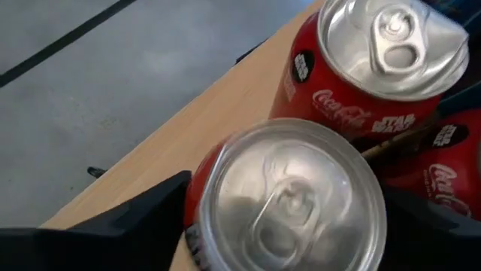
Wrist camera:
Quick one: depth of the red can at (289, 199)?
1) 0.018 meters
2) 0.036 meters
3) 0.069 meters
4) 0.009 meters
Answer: 3
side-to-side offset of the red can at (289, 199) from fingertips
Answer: 0.003 meters right
